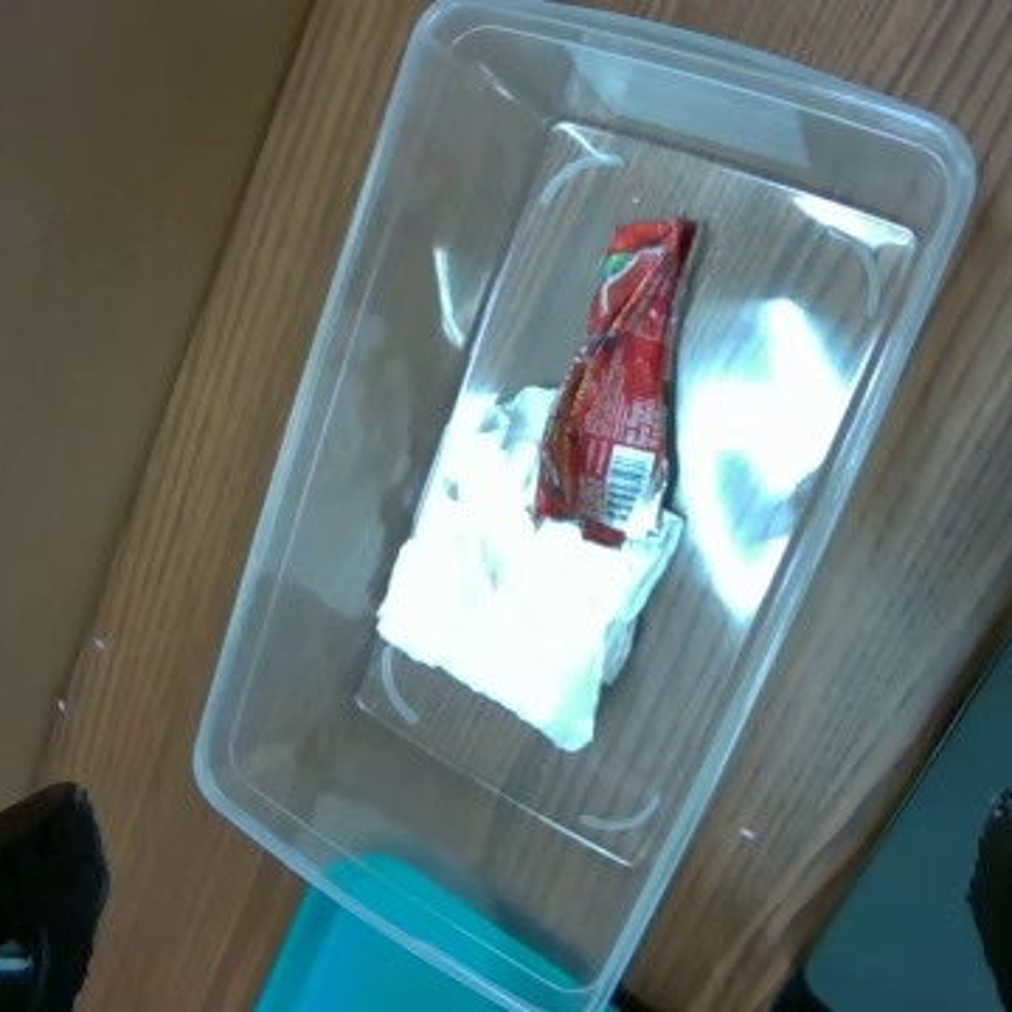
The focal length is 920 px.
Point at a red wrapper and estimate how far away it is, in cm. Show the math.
Position in the image: (619, 380)
Edges: (597, 543), (634, 224)
Span in pixels = √((634 - 597)² + (543 - 224)²) = 321 px
Physical span ≈ 13.0 cm
Depth = focal length × physical span / span in pixels = 920 × 13.0 / 321 = 37.3 cm
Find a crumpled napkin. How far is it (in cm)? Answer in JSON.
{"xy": [501, 591], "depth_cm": 39.1}
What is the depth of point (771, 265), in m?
0.360
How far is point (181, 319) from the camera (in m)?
0.465
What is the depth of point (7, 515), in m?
0.432
